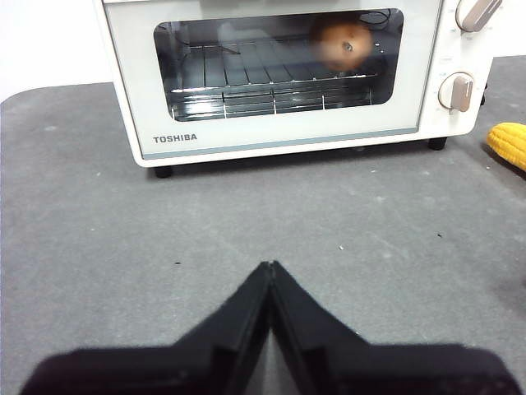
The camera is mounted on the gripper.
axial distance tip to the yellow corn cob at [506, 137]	29.2 centimeters
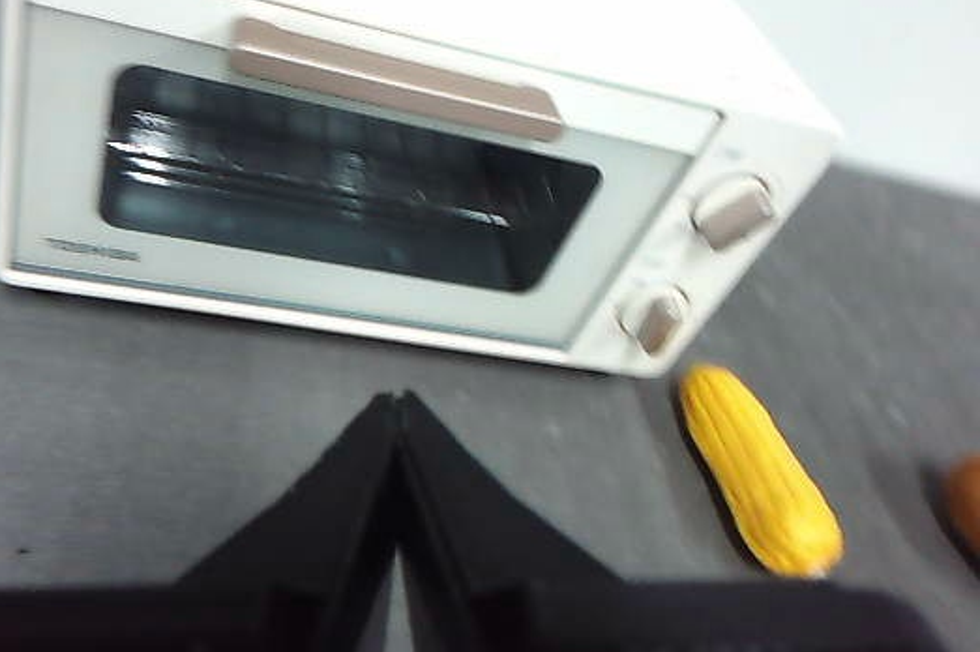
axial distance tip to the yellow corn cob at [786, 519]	24.8 centimeters
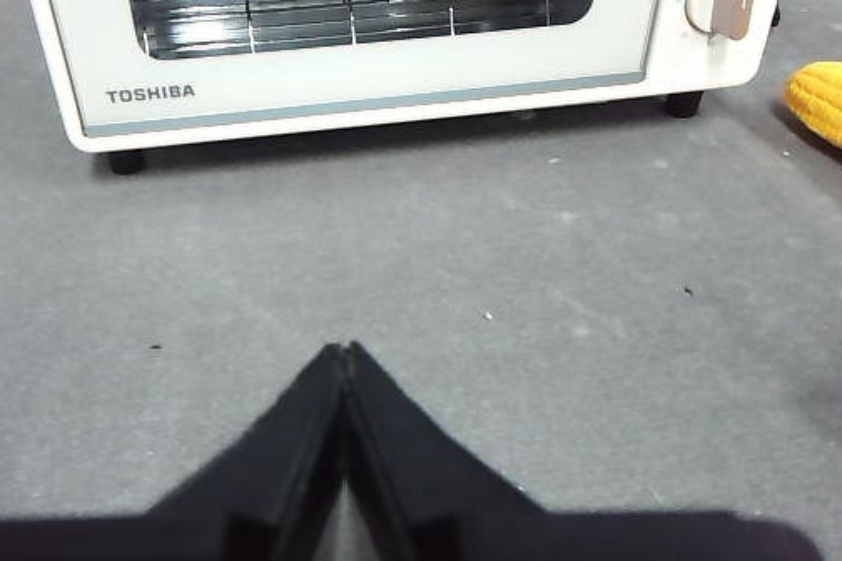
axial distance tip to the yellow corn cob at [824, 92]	29.2 centimeters
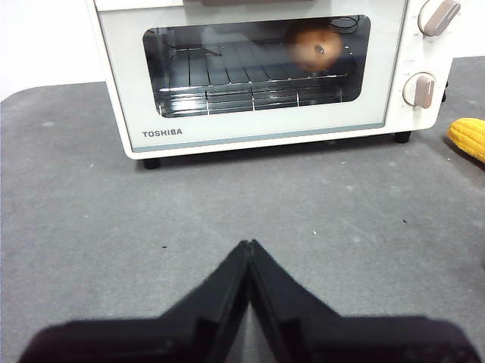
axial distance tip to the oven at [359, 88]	28.4 centimeters
